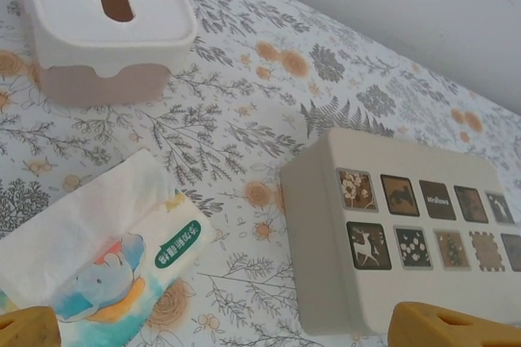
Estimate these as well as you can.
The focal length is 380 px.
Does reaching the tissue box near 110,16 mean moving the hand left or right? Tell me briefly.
To line up with the tissue box near 110,16, the gripper must shift left.
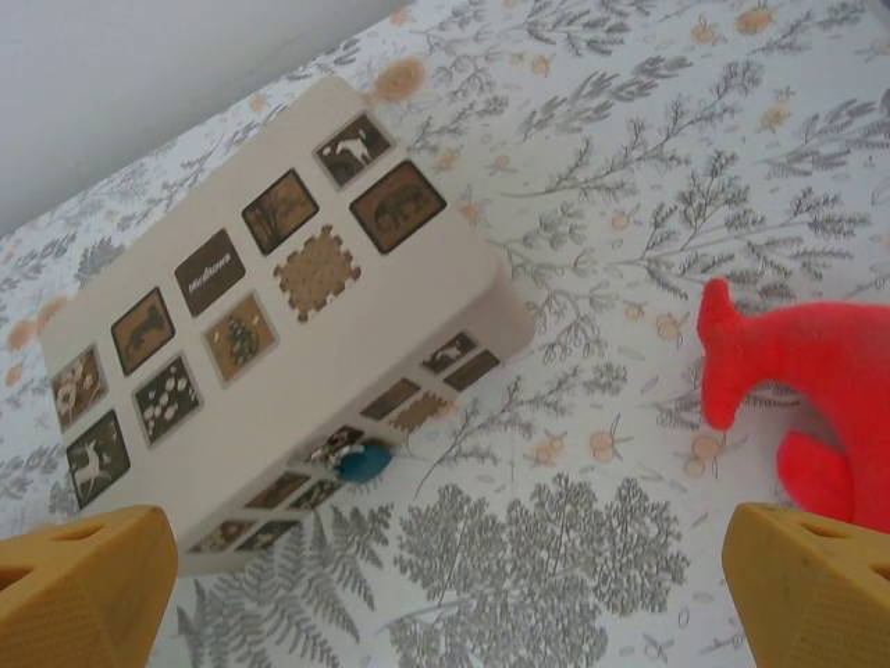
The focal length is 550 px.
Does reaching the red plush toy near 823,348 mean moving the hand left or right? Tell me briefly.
To line up with the red plush toy near 823,348, the gripper must shift right.
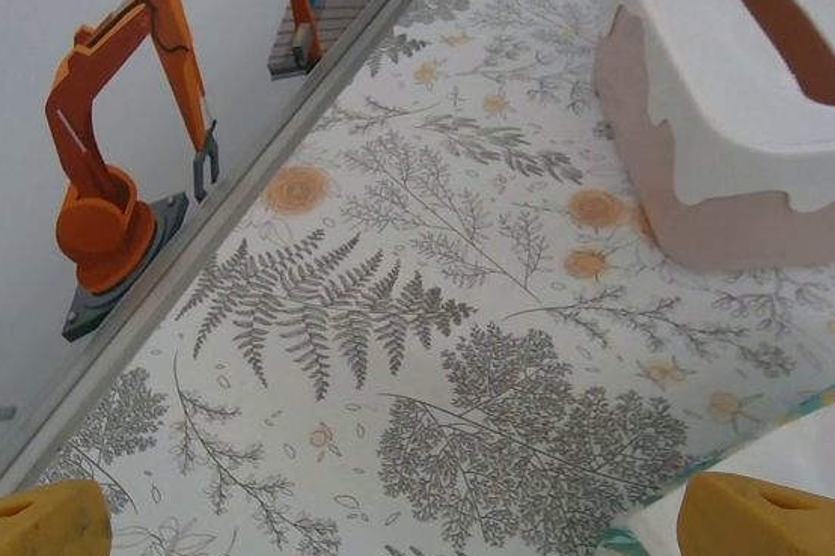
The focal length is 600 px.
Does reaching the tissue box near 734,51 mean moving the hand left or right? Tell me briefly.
To line up with the tissue box near 734,51, the gripper must shift right.
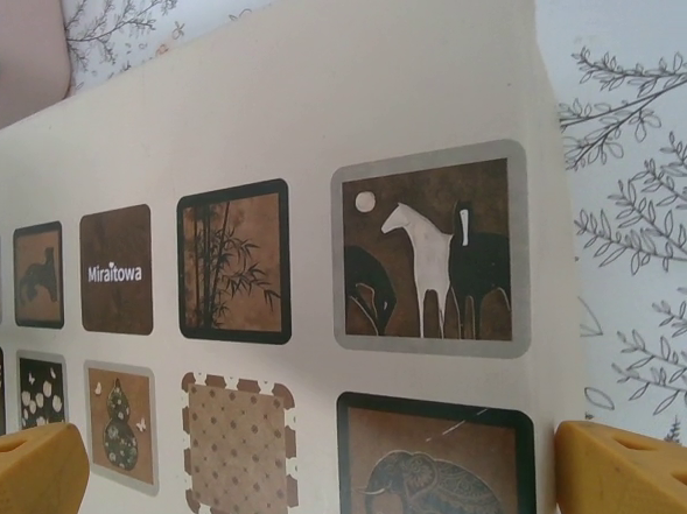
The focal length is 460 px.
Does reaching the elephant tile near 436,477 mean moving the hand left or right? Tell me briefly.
To line up with the elephant tile near 436,477, the gripper must shift right.
